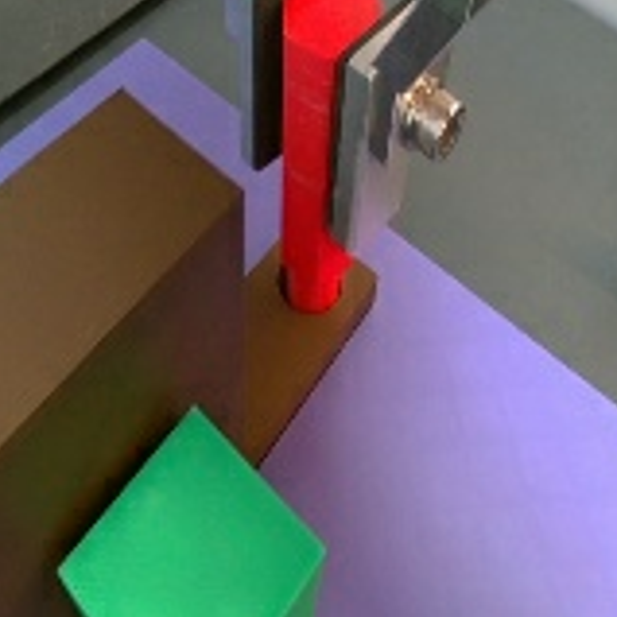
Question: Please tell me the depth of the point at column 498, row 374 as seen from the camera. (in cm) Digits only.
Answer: 18.2

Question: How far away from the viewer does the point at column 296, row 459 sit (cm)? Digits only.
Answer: 16.4

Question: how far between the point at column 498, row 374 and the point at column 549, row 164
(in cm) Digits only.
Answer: 15.9

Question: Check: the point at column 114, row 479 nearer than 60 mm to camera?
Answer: Nope

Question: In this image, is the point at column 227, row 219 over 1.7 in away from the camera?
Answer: Yep

